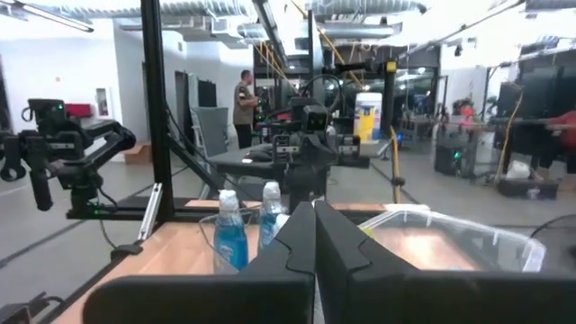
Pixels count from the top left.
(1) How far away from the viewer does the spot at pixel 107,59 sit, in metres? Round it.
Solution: Approximately 4.9 m.
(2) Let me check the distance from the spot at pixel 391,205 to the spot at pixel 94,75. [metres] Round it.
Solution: They're about 5.5 m apart.
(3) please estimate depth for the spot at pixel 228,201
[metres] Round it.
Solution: Around 0.5 m.
